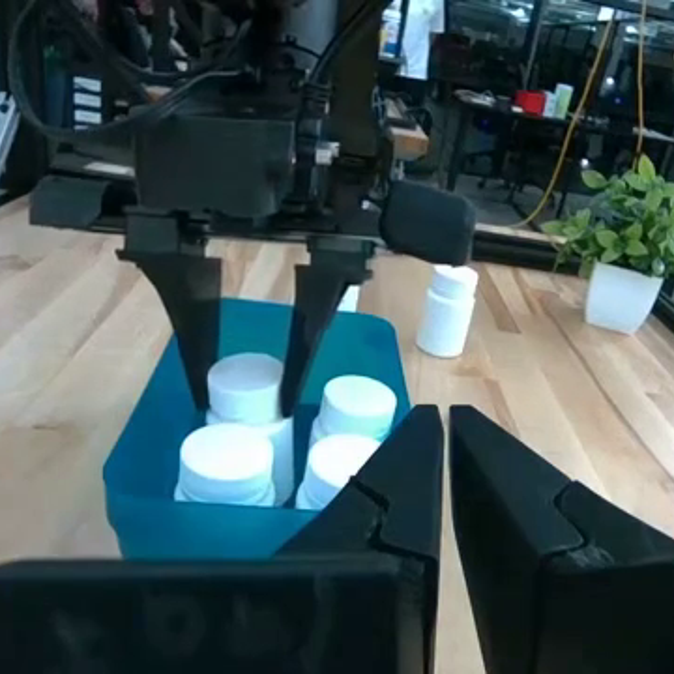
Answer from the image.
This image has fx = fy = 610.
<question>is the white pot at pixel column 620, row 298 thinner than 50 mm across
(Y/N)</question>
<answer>N</answer>
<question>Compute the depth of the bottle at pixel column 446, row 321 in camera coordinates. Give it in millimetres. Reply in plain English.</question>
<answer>Estimated at 488 mm.</answer>
